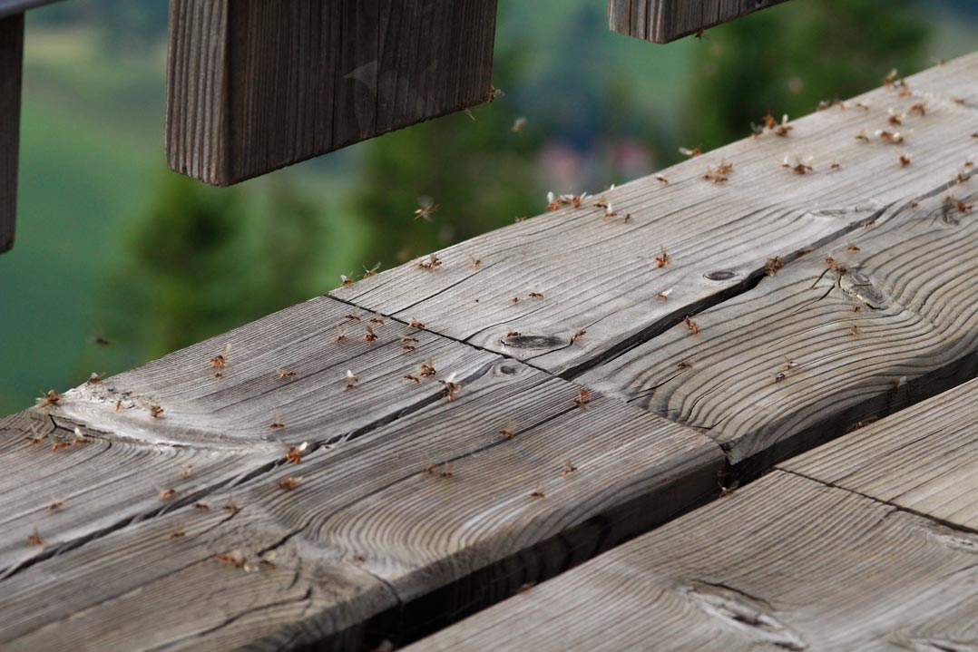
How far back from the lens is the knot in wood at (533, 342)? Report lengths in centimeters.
92.9 cm or so.

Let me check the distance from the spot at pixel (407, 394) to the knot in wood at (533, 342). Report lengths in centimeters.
Roughly 6.6 cm.

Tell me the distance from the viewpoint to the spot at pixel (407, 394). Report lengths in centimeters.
It's 91.5 cm away.

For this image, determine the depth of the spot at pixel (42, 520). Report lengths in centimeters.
89.0 cm.

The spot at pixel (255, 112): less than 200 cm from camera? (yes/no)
yes

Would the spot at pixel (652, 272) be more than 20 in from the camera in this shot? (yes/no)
yes

